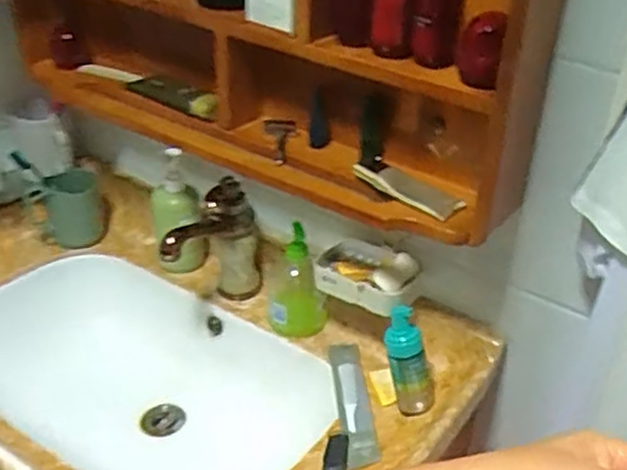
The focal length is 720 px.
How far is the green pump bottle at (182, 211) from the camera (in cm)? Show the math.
Edges: (167, 148), (185, 273)
True span ~ 20.5 cm
Apparent span = sqrt((185 - 167)**2 + (273 - 148)**2) = 126 px
Distance = focal length * true span / apparent span = 720 * 20.5 / 126 = 117.1 cm
